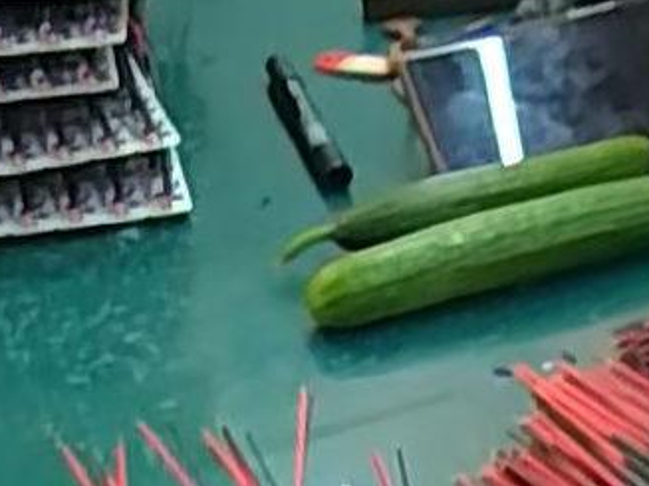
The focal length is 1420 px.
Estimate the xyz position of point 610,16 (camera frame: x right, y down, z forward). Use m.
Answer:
(0.143, -0.113, 0.696)

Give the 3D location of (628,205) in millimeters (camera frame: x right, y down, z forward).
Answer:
(127, -16, 590)

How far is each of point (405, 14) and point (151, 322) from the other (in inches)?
12.88

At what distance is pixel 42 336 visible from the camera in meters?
0.57

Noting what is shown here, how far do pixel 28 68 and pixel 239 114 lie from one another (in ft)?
0.50

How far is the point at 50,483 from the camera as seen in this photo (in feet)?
1.57

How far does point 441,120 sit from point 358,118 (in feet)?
0.37

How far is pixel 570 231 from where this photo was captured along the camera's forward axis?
57.7 centimetres

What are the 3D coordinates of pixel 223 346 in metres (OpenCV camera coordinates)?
(-0.039, 0.039, 0.556)

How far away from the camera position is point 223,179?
68.5 centimetres

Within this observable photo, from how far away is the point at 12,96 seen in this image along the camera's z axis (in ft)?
2.04

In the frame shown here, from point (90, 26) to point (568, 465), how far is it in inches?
12.35

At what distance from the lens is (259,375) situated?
21.14 inches

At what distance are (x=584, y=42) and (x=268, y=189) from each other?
17.1 centimetres

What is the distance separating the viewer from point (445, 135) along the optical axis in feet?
2.14

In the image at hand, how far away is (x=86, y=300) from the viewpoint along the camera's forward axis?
0.58 metres

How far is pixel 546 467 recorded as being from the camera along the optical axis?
0.44 m
